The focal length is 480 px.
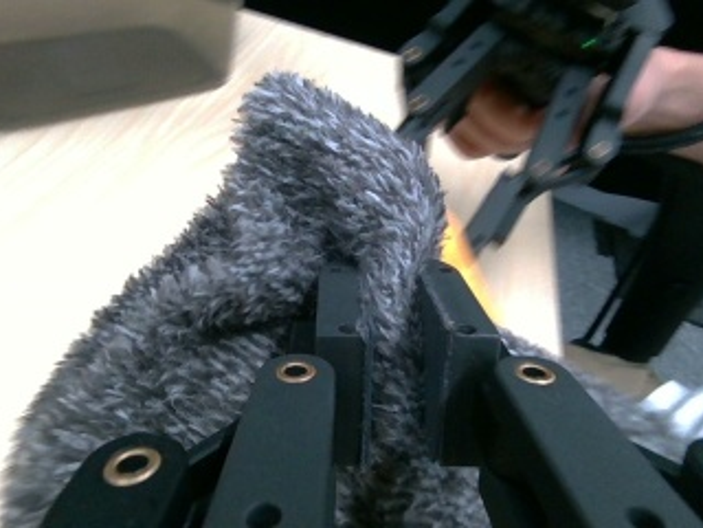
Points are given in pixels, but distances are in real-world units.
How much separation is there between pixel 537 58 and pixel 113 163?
10.17 inches

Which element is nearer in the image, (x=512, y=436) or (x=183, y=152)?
(x=512, y=436)

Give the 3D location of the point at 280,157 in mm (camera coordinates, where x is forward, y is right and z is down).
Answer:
(85, -13, -19)

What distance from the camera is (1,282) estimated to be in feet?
0.76

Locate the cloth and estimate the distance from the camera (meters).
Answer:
[317, 221], 0.086 meters

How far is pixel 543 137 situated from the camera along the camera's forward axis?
0.18m

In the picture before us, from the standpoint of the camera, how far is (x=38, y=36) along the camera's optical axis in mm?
279

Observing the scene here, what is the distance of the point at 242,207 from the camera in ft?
0.28

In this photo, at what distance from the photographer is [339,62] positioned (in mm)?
470

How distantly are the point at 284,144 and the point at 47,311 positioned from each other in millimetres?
203

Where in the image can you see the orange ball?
(460, 249)

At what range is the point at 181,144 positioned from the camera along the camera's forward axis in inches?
13.23

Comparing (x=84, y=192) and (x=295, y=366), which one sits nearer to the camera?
(x=295, y=366)

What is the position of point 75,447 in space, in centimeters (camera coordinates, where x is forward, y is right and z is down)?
(8.5, -5.0, 3.3)

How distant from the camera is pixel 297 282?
89 millimetres

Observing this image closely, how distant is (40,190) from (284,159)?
0.859 feet

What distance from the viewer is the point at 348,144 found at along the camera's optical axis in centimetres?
8.4

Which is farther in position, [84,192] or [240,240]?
[84,192]

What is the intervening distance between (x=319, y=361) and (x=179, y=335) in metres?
0.03
